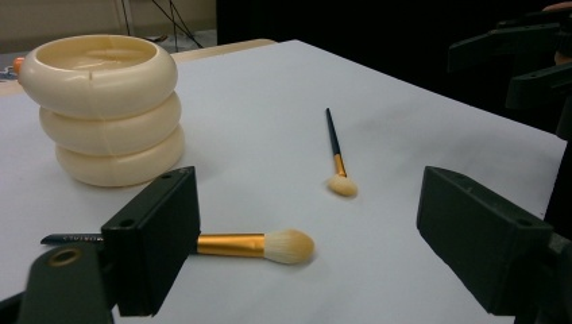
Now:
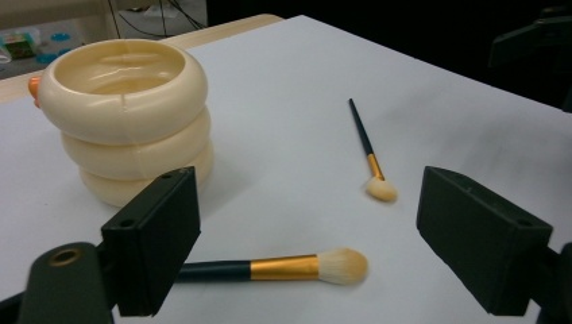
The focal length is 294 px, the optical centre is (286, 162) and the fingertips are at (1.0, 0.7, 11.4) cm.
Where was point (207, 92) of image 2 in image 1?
[176, 80]
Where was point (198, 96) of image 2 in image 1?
[167, 82]
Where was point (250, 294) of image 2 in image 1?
[194, 267]
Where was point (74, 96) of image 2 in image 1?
[51, 72]
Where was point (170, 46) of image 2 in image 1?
[148, 42]
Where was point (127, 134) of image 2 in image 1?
[93, 107]
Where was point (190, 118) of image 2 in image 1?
[158, 101]
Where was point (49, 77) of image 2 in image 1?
[31, 57]
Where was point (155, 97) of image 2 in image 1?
[122, 77]
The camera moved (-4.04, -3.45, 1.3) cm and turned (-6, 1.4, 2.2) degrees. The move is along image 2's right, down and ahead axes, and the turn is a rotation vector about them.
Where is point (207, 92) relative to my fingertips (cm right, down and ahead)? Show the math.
In image 1: (176, 80)
Lens distortion: small
Without the rotation = (176, 80) rotated by (6, -1.4, -2.2) degrees = (160, 49)
Parallax in x = 160 - 207 = -47 px
Pixels from centre = 160 - 286 = -126 px
Depth = (focal length * move right - pixels from centre * move ahead) / parallax = (294 * (-4.04) - (-126) * 1.3) / (-47) = (-1187.76 - (-163.8)) / (-47) = -1023.96 / (-47) = 21.8 cm
Right of the camera = (x - centre x) * depth / focal length = (207 - 286) * 21.8 / 294 = -5.9 cm
Down from the camera = (y - centre y) * depth / focal length = (92 - 162) * 21.8 / 294 = -5.2 cm
Offset = (right, down, depth) - fingertips = (-5.9, -5.2, 21.8) - (1.0, 0.7, 11.4) = (-6.9, -5.9, 10.4) cm
Between the fingers? no
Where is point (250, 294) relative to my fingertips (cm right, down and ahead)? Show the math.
In image 1: (194, 267)
Lens distortion: small
Without the rotation = (194, 267) rotated by (6, -1.4, -2.2) degrees = (193, 238)
Parallax in x = 193 - 250 = -57 px
Pixels from centre = 193 - 286 = -93 px
Depth = (focal length * move right - pixels from centre * move ahead) / parallax = (294 * (-4.04) - (-93) * 1.3) / (-57) = (-1187.76 - (-120.9)) / (-57) = -1066.86 / (-57) = 18.7 cm
Right of the camera = (x - centre x) * depth / focal length = (250 - 286) * 18.7 / 294 = -2.3 cm
Down from the camera = (y - centre y) * depth / focal length = (294 - 162) * 18.7 / 294 = 8.4 cm
Offset = (right, down, depth) - fingertips = (-2.3, 8.4, 18.7) - (1.0, 0.7, 11.4) = (-3.3, 7.7, 7.3) cm
Between the fingers? no
